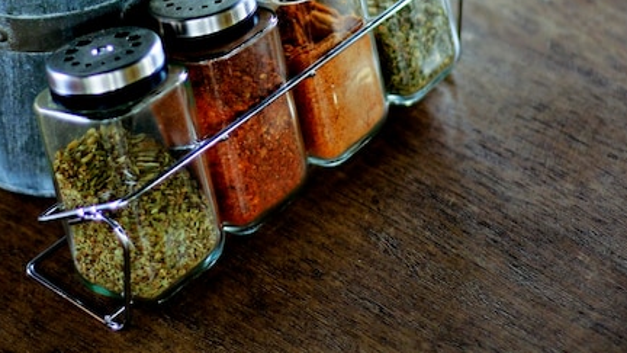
| the perforated shaker cap near (105, 63) longest dimension | 1.7 in |
